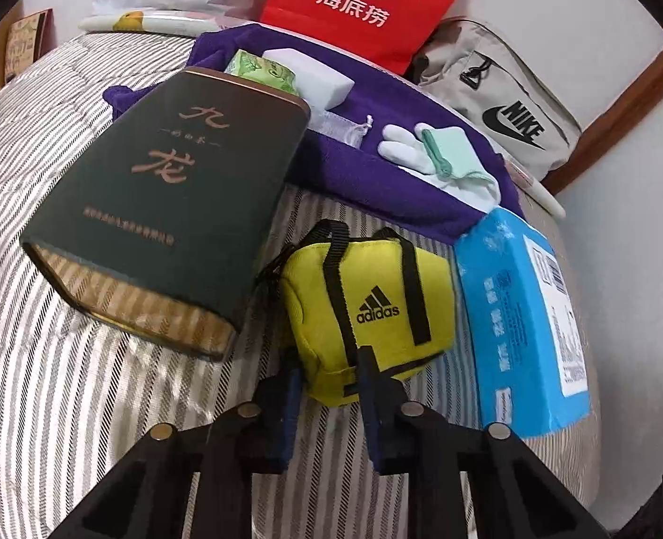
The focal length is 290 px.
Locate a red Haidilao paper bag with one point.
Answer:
(371, 1)

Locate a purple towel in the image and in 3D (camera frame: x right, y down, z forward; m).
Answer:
(381, 175), at (0.031, -0.059, 0.174)

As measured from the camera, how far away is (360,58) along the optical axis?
0.29m

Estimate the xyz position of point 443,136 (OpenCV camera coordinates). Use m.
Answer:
(0.108, -0.128, 0.244)

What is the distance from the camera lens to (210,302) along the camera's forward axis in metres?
0.07

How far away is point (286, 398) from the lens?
0.280 feet

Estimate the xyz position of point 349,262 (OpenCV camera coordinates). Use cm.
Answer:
(0.9, -0.3, 14.2)

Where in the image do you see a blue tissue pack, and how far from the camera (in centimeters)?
[517, 321], 14.8 centimeters

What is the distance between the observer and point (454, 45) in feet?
1.02

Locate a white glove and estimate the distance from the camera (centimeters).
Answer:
(409,147), 23.0 centimeters

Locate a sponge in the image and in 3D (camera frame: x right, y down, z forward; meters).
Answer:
[310,76], at (-0.018, -0.169, 0.212)

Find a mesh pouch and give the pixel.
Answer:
(338, 123)

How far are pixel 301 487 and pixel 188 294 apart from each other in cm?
10.1

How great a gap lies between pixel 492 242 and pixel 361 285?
0.11 metres

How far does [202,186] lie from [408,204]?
0.14 metres

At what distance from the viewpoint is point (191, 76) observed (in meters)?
0.11

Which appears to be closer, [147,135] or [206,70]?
[147,135]

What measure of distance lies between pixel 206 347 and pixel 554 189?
81.4 centimetres

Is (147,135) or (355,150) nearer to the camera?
(147,135)

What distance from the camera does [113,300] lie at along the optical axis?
0.234ft

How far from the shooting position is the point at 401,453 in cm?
6.4

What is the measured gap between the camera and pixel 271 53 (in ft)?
0.68

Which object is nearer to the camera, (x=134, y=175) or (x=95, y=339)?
(x=134, y=175)
